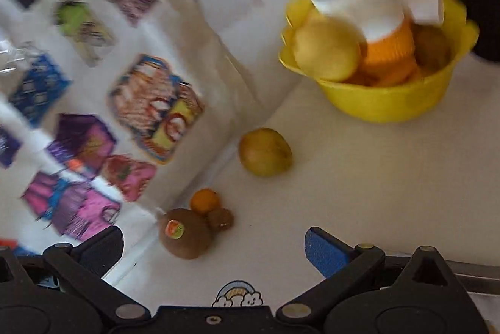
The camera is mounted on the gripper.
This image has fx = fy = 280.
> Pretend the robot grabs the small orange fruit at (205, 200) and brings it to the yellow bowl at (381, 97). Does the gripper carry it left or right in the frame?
right
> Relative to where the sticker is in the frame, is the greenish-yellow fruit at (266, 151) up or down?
up
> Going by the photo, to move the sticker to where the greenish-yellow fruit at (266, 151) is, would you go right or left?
right
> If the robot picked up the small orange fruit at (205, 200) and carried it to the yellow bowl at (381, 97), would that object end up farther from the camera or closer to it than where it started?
closer
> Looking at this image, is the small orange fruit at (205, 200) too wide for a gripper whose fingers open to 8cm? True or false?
false
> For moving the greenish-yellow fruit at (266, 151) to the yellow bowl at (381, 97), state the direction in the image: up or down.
up
